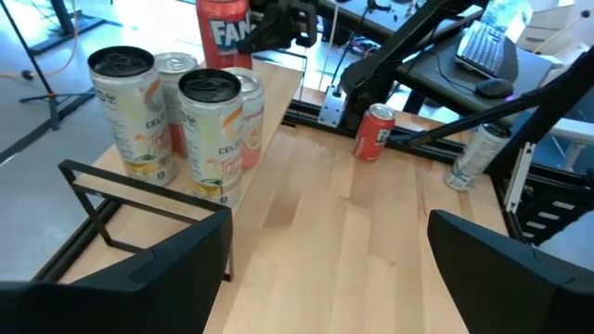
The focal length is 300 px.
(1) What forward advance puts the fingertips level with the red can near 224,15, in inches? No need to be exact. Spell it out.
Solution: Twelve inches.
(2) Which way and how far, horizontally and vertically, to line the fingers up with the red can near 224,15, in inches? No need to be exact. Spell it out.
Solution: Four inches left and four inches up.
